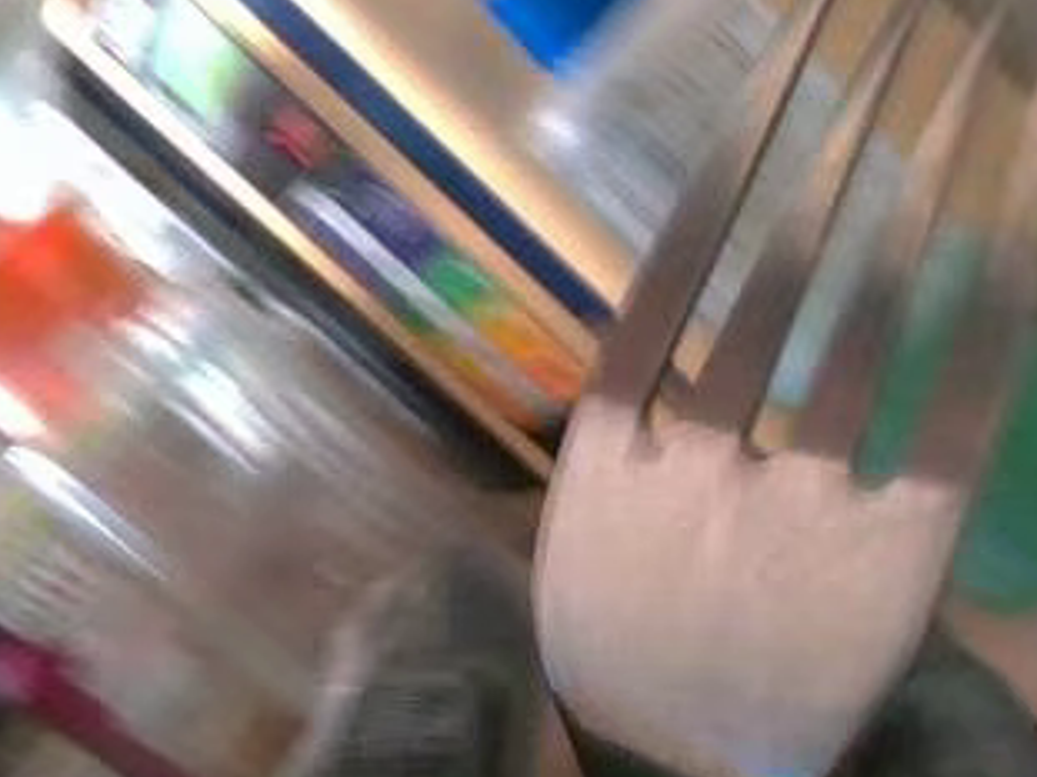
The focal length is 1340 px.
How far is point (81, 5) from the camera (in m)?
0.395
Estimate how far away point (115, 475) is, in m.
0.374
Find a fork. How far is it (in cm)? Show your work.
Location: (738, 591)
Endpoints: (542, 541), (934, 605)
Apparent size = √((934 − 542)² + (605 − 541)²) = 397 px
Actual size ≈ 2.3 cm
Distance from the camera = focal length × actual size / apparent size = 1340 × 2.3 / 397 = 7.8 cm
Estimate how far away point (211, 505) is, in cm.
37.8
